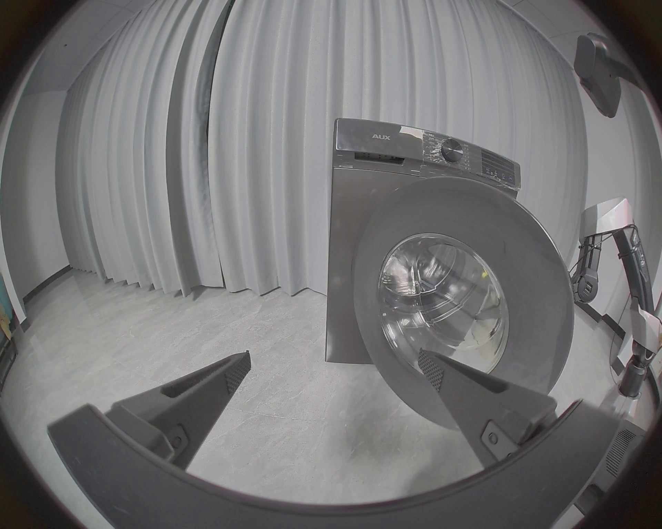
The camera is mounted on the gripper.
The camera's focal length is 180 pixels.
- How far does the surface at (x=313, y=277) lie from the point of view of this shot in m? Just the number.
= 1.117
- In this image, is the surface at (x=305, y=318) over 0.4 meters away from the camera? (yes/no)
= Yes
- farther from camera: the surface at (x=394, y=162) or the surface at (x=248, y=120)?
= surface at (x=248, y=120)
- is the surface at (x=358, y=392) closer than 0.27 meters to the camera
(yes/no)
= No
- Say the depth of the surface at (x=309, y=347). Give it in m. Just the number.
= 0.775
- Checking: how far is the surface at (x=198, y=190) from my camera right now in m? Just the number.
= 0.825
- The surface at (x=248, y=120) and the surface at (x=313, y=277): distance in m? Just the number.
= 0.968
